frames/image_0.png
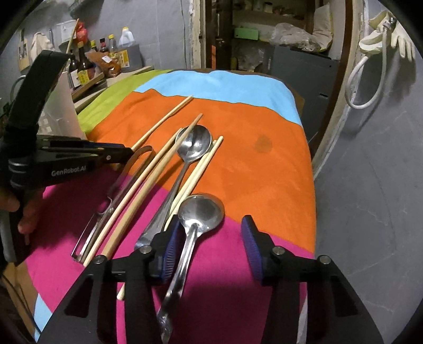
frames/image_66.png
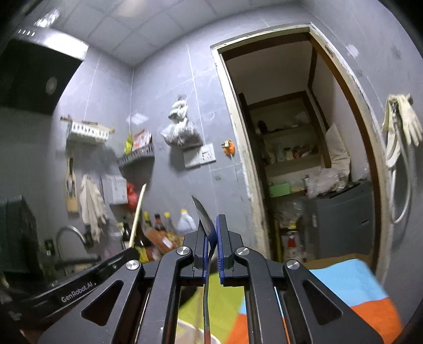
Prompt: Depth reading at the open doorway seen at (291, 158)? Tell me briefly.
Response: Close to 178.4 centimeters.

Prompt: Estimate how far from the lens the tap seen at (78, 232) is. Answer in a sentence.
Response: The camera is 43.9 centimeters from the tap seen at (78, 232).

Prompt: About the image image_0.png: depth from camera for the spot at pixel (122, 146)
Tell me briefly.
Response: About 17.2 centimeters.

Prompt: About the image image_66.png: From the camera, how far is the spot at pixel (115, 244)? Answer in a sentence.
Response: That's 77.4 centimeters.

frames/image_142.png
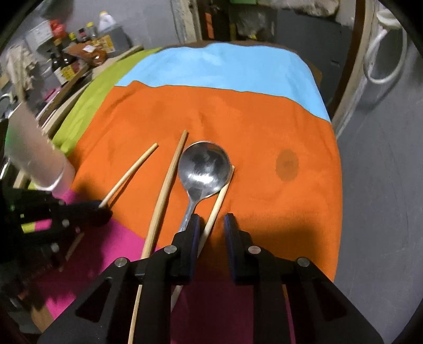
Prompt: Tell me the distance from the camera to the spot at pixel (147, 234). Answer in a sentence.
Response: It's about 11.5 centimeters away.

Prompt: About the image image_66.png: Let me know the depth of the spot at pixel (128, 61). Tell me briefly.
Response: 106.1 centimeters or so.

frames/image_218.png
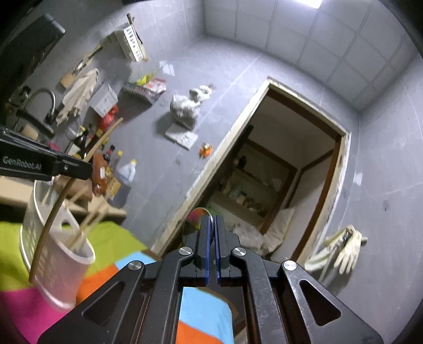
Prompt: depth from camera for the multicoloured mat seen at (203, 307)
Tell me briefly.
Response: About 33.4 centimeters.

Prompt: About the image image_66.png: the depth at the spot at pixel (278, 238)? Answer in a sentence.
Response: It's 154.1 centimeters away.

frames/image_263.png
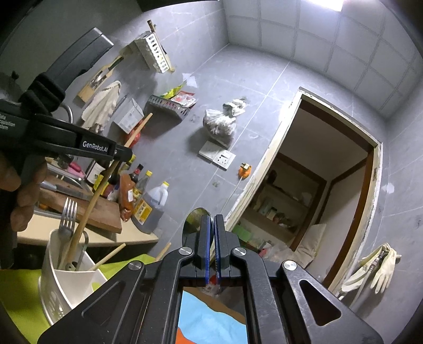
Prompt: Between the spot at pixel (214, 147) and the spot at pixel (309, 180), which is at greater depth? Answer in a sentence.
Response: The spot at pixel (309, 180) is the farther one.

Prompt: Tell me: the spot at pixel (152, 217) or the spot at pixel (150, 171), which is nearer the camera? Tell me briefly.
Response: Closer: the spot at pixel (152, 217)

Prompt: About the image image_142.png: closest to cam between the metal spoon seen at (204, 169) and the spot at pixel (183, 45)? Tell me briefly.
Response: Should be the metal spoon seen at (204, 169).

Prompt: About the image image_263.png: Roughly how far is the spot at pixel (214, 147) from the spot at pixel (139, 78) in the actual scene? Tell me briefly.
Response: Around 58.4 centimeters.

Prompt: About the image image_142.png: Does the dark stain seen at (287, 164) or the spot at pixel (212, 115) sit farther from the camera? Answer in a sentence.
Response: I'd go with the spot at pixel (212, 115).

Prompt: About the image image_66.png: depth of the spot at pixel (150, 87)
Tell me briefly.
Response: Close to 102.0 centimeters.

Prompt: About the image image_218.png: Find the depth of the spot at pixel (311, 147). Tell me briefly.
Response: Around 162.3 centimeters.

